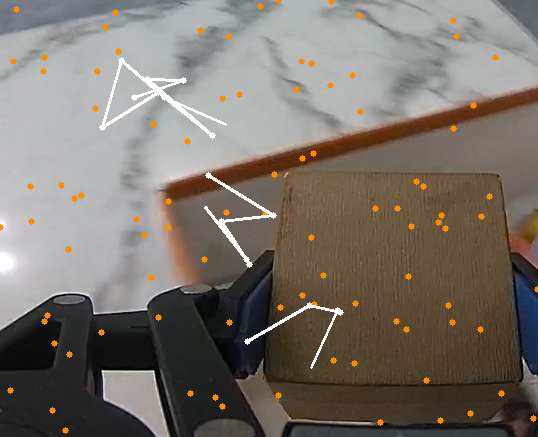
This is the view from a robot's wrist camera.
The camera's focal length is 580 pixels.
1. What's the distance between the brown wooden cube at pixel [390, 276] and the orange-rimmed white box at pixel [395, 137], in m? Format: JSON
{"value_m": 0.159}
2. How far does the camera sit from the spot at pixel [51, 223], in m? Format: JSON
{"value_m": 0.375}
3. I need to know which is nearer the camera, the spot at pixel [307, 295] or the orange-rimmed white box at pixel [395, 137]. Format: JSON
{"value": "spot at pixel [307, 295]"}
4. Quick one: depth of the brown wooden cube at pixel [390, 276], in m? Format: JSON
{"value_m": 0.128}
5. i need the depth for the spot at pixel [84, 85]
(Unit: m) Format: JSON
{"value_m": 0.460}
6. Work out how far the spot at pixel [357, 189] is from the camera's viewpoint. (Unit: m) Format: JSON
{"value_m": 0.142}
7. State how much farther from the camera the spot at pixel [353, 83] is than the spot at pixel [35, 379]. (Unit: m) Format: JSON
{"value_m": 0.394}
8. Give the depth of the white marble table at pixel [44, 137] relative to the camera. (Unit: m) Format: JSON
{"value_m": 0.424}
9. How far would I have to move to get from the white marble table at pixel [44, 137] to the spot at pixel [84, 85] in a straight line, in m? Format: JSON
{"value_m": 0.063}
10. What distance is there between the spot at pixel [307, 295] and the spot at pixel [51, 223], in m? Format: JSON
{"value_m": 0.290}
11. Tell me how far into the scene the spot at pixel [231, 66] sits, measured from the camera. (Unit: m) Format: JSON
{"value_m": 0.480}
